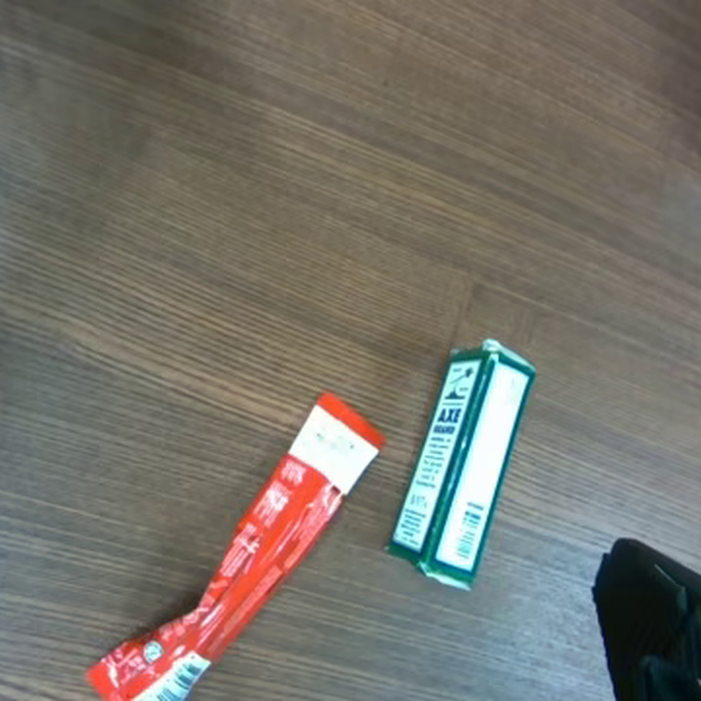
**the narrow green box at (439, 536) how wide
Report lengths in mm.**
35 millimeters

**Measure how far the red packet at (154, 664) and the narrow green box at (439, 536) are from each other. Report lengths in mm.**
120 millimeters

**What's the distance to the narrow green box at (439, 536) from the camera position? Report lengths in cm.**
25.2 centimeters

